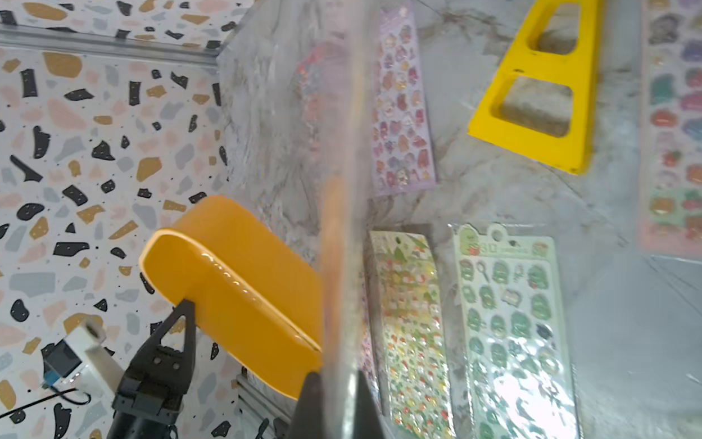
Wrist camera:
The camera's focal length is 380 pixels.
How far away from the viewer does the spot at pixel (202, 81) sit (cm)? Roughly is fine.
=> 89
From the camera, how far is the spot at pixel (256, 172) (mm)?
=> 739
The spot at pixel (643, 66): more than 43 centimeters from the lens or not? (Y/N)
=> N
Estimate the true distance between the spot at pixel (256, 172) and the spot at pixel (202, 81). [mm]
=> 329
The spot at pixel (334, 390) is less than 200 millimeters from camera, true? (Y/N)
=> Y
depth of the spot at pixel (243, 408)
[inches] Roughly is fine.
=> 37
